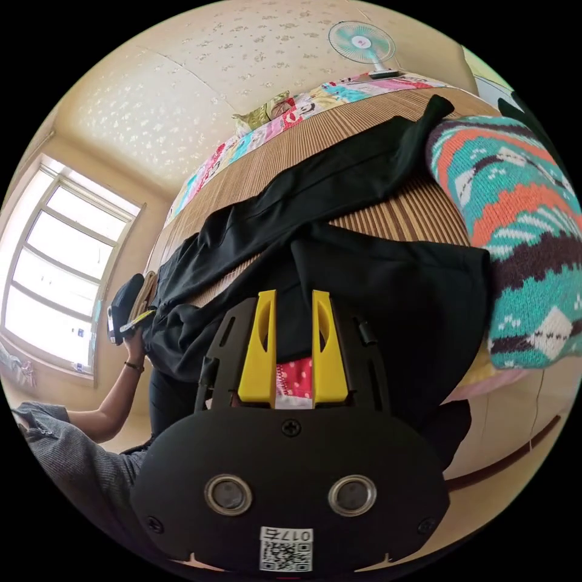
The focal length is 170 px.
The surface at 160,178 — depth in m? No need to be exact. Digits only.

1.17

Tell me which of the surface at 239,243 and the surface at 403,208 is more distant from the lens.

surface at 239,243

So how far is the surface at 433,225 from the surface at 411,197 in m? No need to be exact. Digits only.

0.05

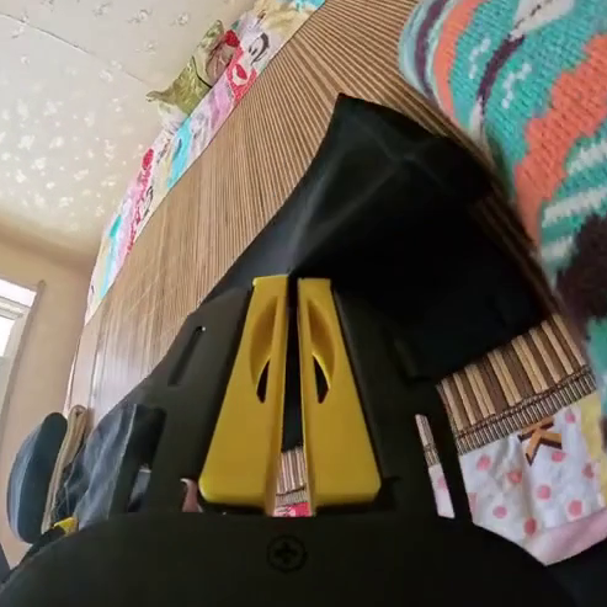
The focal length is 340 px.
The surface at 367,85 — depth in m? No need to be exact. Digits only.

0.34

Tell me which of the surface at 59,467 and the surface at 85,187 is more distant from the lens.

surface at 85,187

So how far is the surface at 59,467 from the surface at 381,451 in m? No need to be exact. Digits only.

0.99

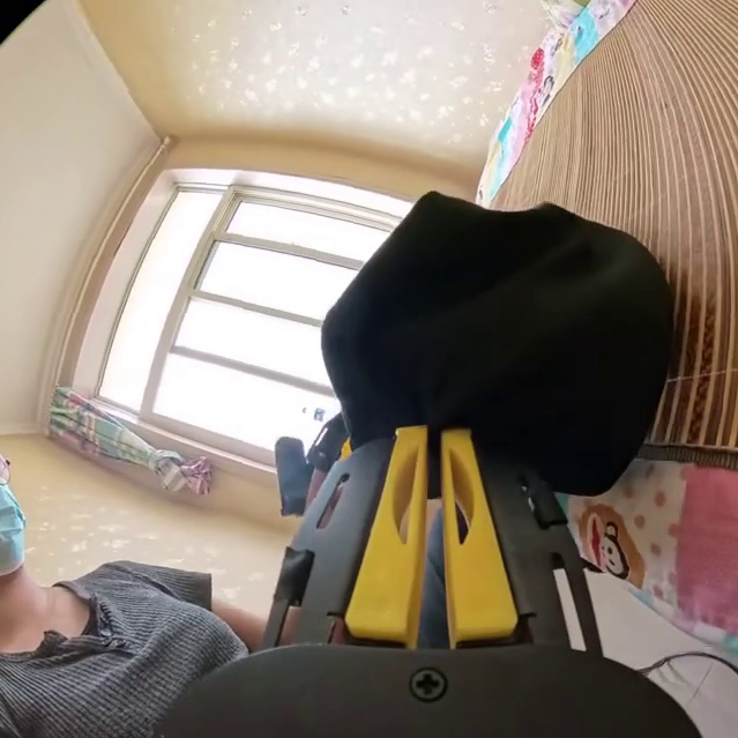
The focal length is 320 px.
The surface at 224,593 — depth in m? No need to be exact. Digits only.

0.91

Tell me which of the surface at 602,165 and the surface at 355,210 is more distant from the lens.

surface at 355,210

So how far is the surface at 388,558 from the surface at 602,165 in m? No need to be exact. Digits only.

0.48

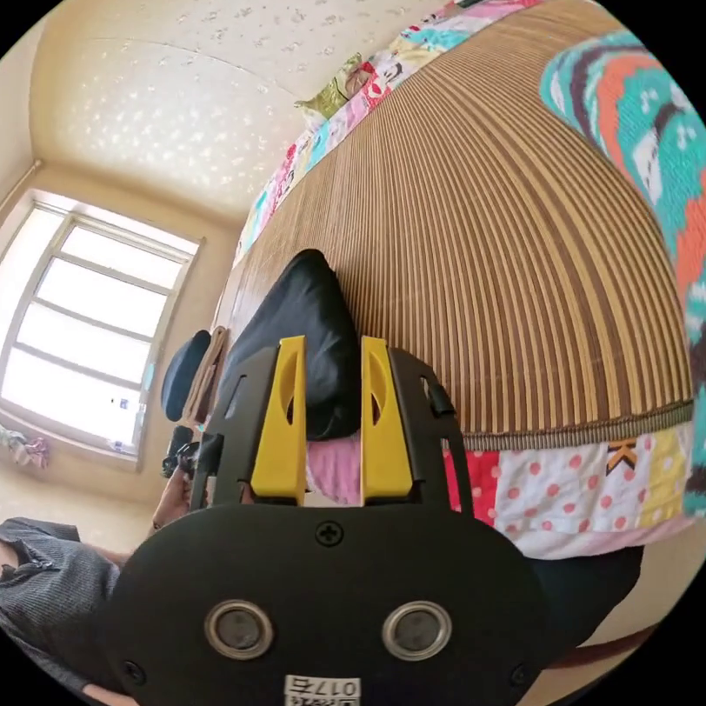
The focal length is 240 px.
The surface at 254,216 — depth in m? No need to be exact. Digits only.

1.22

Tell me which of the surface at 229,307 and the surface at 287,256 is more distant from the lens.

surface at 229,307

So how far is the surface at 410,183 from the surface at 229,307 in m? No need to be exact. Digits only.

0.91

